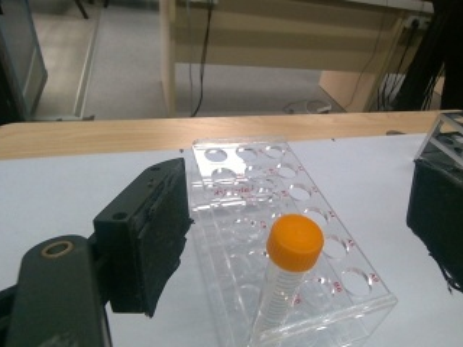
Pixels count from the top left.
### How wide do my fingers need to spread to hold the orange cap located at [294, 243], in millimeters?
20 mm

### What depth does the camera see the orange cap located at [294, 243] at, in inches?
4.6 in

